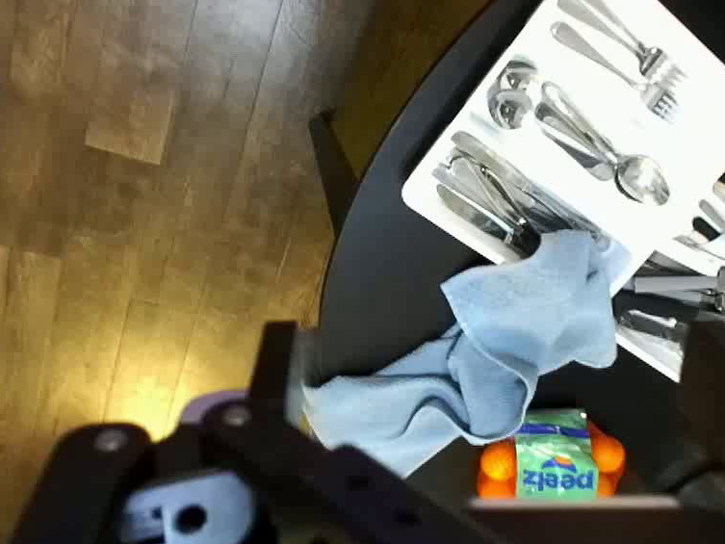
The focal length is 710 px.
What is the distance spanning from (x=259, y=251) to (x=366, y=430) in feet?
2.540

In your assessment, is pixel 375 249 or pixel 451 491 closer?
pixel 375 249

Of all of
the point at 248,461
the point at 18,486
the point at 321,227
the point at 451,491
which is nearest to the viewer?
the point at 248,461

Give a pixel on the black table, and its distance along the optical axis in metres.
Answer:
[383,293], 0.748 metres

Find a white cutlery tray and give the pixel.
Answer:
[698, 162]

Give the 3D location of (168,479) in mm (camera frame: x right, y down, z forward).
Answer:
(-31, 33, 111)

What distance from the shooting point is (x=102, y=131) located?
138.2 cm

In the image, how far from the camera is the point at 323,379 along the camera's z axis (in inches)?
31.40

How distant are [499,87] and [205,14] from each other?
85.2 centimetres

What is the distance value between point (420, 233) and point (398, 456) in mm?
314

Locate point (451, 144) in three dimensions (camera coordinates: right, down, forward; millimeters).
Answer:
(82, -118, 656)

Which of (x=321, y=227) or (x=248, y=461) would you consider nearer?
(x=248, y=461)

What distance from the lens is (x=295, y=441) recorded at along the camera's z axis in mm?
109

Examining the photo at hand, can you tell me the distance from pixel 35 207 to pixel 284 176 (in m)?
0.506

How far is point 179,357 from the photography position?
1.641 metres

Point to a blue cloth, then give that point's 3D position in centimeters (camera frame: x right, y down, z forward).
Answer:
(515, 323), at (16.1, 5.4, 74.2)

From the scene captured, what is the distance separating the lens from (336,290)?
0.741m

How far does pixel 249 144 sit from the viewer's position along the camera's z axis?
4.709 ft

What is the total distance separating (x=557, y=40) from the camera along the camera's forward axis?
2.035 feet

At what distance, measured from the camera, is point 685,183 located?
0.684m
